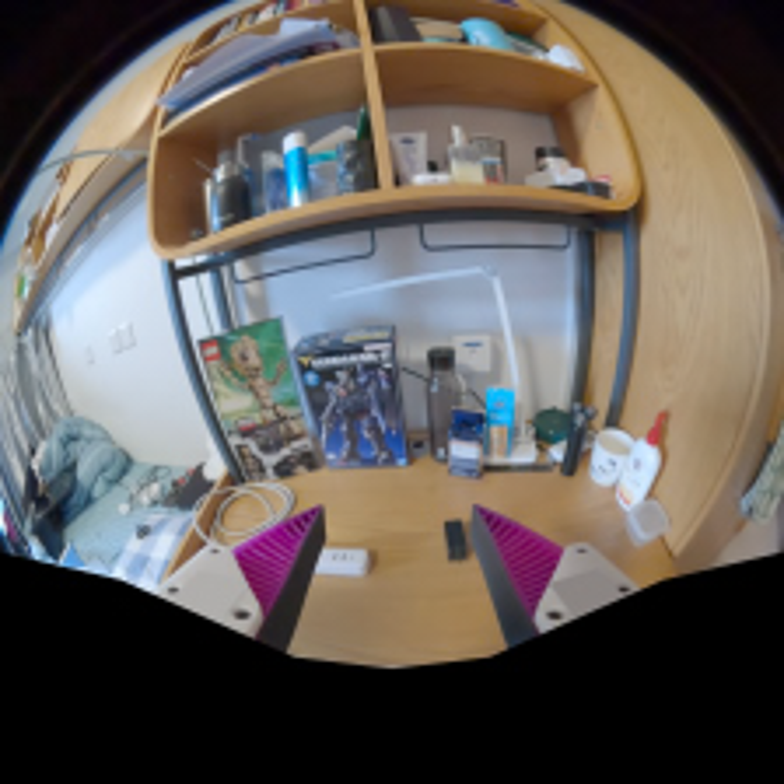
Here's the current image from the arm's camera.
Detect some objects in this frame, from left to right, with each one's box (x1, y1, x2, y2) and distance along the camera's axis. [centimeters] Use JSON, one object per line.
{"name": "dark water bottle", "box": [210, 150, 252, 231], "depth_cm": 37.3}
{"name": "blue spray can", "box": [284, 130, 308, 206], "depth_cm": 32.2}
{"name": "blue robot model box", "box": [294, 326, 410, 469], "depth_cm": 58.1}
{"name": "clear plastic container", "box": [308, 150, 340, 200], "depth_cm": 38.8}
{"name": "white power strip", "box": [315, 546, 371, 578], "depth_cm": 43.9}
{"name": "white desk lamp", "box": [332, 266, 536, 466], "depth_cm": 63.4}
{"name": "dark water bottle", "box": [427, 346, 462, 462], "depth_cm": 60.0}
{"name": "black rectangular object", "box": [444, 518, 466, 560], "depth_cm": 45.5}
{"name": "blue box", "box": [486, 388, 514, 458], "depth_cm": 56.5}
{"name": "white mug", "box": [588, 427, 634, 486], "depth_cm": 47.9}
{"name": "white glue bottle", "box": [616, 413, 668, 511], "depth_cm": 39.0}

